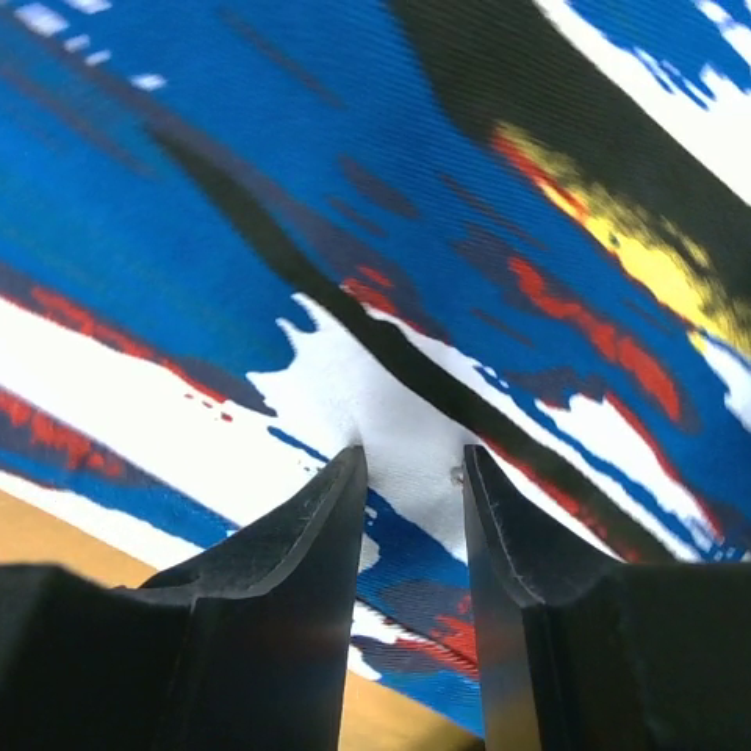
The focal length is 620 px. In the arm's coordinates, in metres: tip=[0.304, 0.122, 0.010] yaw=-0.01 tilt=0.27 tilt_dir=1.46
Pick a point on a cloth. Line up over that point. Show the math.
Cloth: at (604, 241)
Where the gripper would land: (411, 432)
Error right in the image ≈ 0.047 m
Error up in the image ≈ 0.045 m
Image right, in the arm's axes = (cos(yaw), sin(yaw)) = (cos(-0.01), sin(-0.01)) = (1.000, -0.010)
Image up, in the arm's axes = (-sin(yaw), cos(yaw)) = (0.010, 1.000)
Move = error right × image right + error up × image up = 0.047 × (1.000, -0.010) + 0.045 × (0.010, 1.000) = (0.047, 0.045) m
Target = tip + move = (0.304, 0.122) + (0.047, 0.045) = (0.351, 0.167) m
Distance to move = √(0.047² + 0.045²) = 0.065 m
Lined up before moving (within 0.02 m)? 0.065 ≥ 0.02, so no
